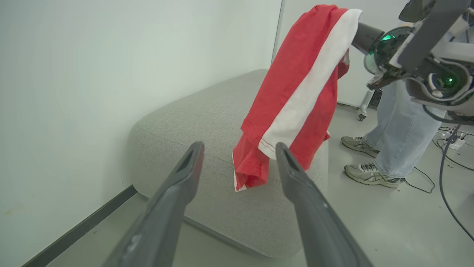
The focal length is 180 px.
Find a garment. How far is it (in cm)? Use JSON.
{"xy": [404, 132], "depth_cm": 73.2}
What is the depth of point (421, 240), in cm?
62.3
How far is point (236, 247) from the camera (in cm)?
55.5
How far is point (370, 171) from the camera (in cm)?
85.0
